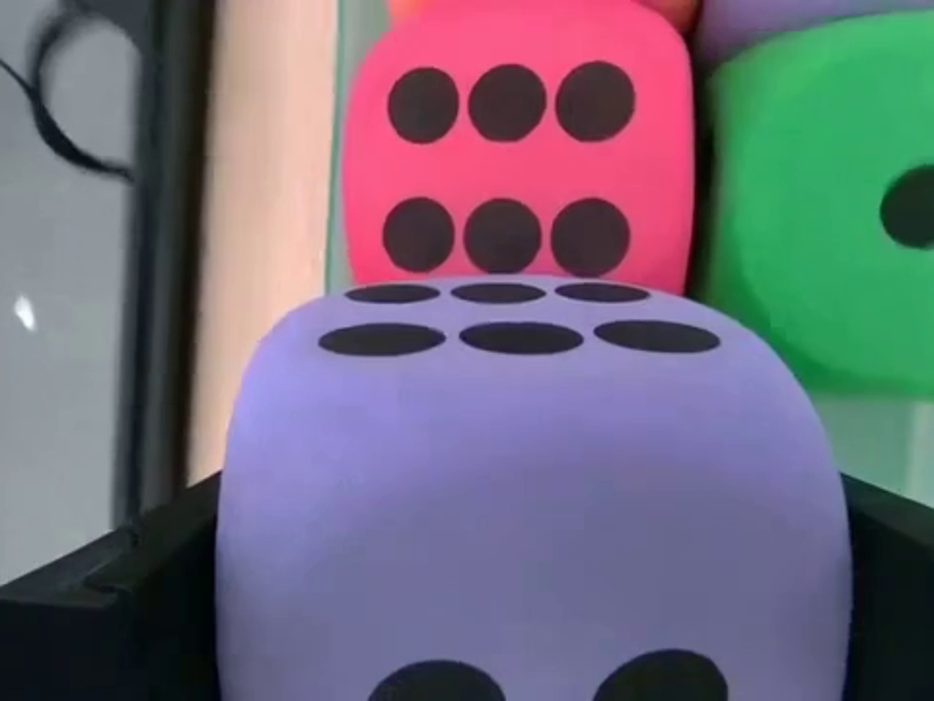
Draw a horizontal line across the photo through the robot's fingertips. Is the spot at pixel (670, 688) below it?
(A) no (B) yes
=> (B)
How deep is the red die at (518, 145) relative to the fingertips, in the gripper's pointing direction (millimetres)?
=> 11 mm
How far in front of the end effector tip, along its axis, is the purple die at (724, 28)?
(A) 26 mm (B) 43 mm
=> (A)
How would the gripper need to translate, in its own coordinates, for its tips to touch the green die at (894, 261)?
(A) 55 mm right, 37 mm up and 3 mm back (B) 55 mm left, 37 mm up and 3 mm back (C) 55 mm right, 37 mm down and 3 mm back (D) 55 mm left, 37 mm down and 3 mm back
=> (A)
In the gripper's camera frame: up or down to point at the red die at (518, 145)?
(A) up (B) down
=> (A)
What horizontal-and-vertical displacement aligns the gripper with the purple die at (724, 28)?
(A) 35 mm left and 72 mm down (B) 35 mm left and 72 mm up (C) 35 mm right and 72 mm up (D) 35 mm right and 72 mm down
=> (C)
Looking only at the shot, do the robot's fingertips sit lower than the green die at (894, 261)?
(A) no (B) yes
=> (B)
